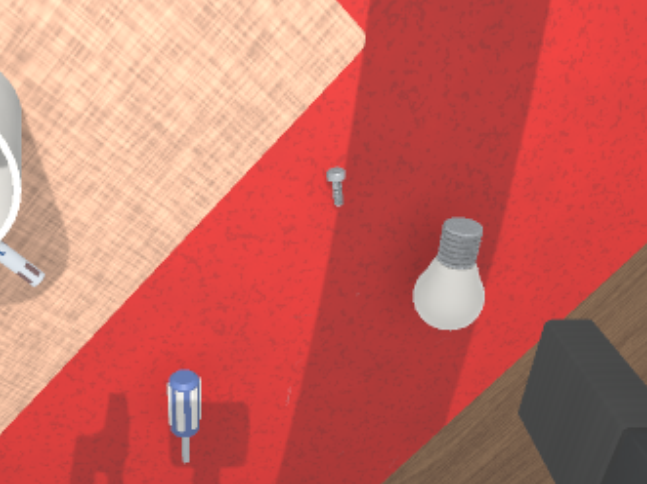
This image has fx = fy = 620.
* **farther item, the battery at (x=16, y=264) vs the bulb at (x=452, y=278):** the bulb
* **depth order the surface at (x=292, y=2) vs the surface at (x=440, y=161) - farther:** the surface at (x=440, y=161)
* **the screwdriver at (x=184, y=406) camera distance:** 42.7 centimeters
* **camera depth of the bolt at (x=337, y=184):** 39.0 centimeters
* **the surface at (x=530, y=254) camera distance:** 47.2 centimeters
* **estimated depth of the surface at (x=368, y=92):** 37.5 centimeters
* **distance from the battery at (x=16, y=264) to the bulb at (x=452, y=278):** 27.5 centimeters
